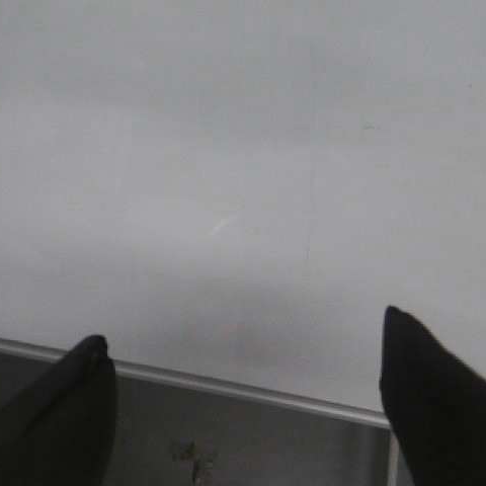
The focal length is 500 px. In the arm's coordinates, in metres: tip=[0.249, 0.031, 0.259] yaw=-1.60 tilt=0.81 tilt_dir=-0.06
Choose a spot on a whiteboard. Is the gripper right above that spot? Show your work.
Whiteboard: at (210, 182)
Where the gripper would land: (244, 466)
Offset right in the image ≈ -0.021 m
Offset up in the image ≈ 0.145 m
Image right, in the arm's axes = (cos(yaw), sin(yaw)) = (cos(-1.60), sin(-1.60)) = (-0.029, -1.000)
Image up, in the arm's axes = (-sin(yaw), cos(yaw)) = (1.000, -0.029)
Move = offset right × image right + offset up × image up = -0.021 × (-0.029, -1.000) + 0.145 × (1.000, -0.029) = (0.146, 0.017) m
New position = tip + move = (0.249, 0.031) + (0.146, 0.017) = (0.395, 0.048) m
Distance to move = √(0.146² + 0.017²) = 0.147 m
Lined up (within 0.02 m)? 0.147 ≥ 0.02, so no
